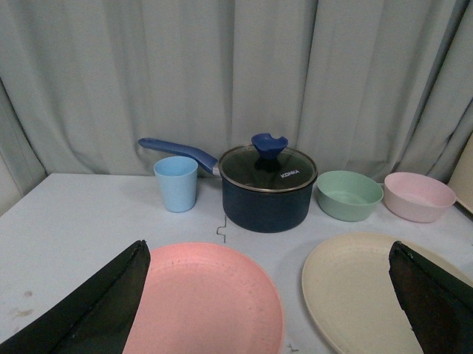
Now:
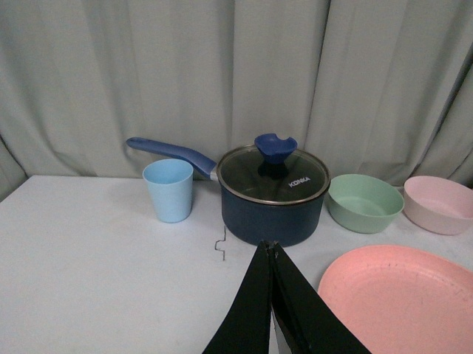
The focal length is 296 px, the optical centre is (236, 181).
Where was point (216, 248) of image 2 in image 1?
[217, 233]
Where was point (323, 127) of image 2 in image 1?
[312, 128]
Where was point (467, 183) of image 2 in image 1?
[442, 178]
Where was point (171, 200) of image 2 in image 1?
[179, 191]
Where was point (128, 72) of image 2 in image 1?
[141, 80]
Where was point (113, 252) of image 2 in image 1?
[127, 236]
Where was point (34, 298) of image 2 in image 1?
[62, 271]
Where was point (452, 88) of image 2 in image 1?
[423, 95]
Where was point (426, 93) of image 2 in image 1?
[401, 98]
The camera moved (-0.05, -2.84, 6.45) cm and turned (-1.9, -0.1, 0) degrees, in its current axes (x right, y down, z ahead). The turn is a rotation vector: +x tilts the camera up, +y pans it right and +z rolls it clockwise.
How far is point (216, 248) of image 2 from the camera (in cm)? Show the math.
Match in image 1: (217, 233)
Lens distortion: small
Corrected for the turn = (217, 233) rotated by (1.9, 0.1, 0) degrees = (218, 223)
Shift in y = 223 - 248 = -25 px
Pixels from centre = 223 - 181 = 42 px
Depth = (focal length × move down - pixels from centre × move ahead) / shift = (296 × (-2.84) - 42 × 6.45) / (-25) = (-840.64 - 270.9) / (-25) = -1111.54 / (-25) = 44.5 cm
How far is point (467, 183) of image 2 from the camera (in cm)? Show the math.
Match in image 1: (442, 178)
Lens distortion: small
Corrected for the turn = (442, 178) rotated by (1.9, 0.1, 0) degrees = (443, 168)
Shift in x = 443 - 467 = -24 px
Pixels from centre = 443 - 236 = 207 px
Depth = (focal length × move right - pixels from centre × move ahead) / shift = (296 × (-0.05) - 207 × 6.45) / (-24) = (-14.8 - 1335.15) / (-24) = -1349.95 / (-24) = 56.2 cm
